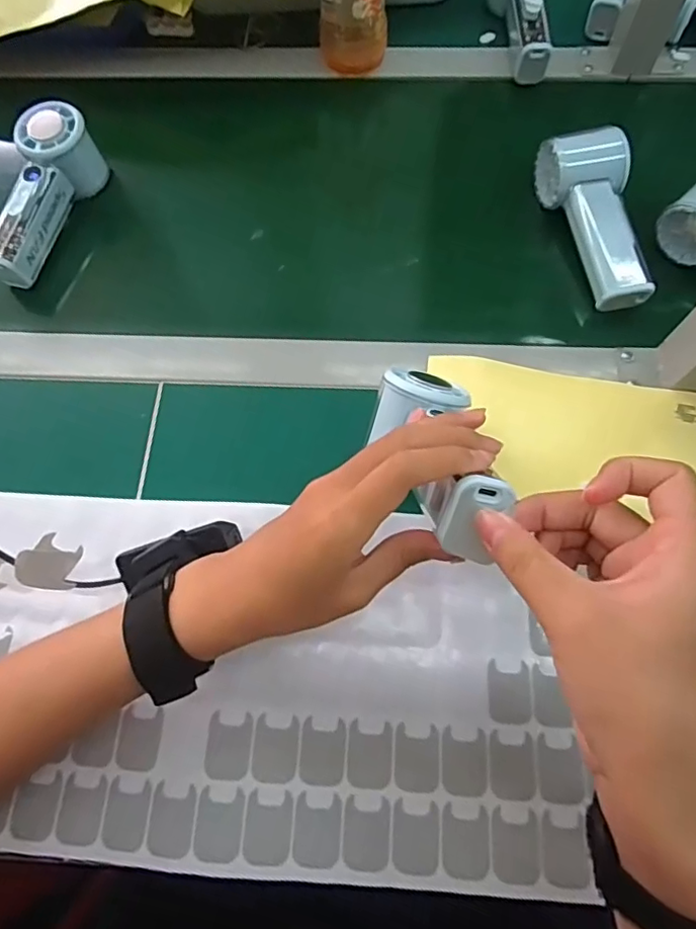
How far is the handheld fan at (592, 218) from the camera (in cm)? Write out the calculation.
Edge pixels: (576, 132), (607, 312)
Real size ≈ 14.5 cm
Size in pixels = √((607 − 576)² + (312 − 132)²) = 183 px
Focal length ≈ 560 px
Depth = focal length × real size / size in pixels = 560 × 14.5 / 183 = 44.4 cm
